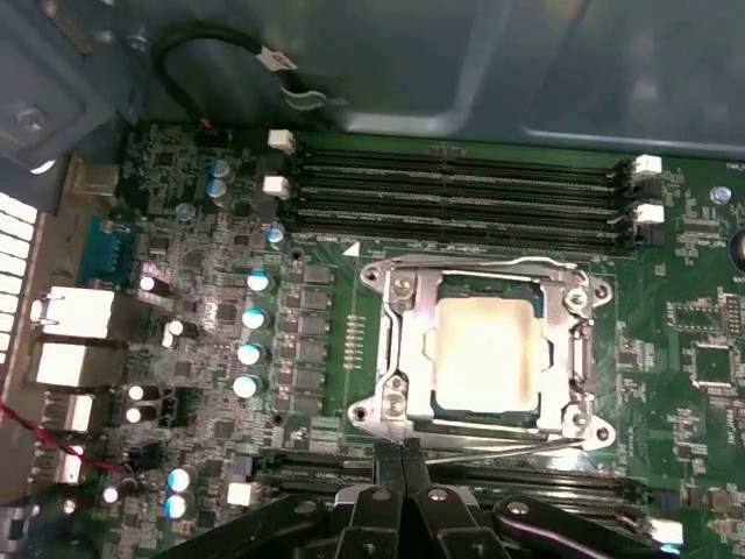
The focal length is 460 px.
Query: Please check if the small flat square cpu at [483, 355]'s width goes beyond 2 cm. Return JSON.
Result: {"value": true}
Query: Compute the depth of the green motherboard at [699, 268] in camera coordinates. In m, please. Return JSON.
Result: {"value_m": 0.190}
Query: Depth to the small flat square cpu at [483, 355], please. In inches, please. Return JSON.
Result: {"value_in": 6.9}
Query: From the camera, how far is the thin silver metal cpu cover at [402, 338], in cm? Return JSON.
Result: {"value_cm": 18.0}
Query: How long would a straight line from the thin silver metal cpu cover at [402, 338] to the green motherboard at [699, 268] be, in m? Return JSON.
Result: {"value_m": 0.128}
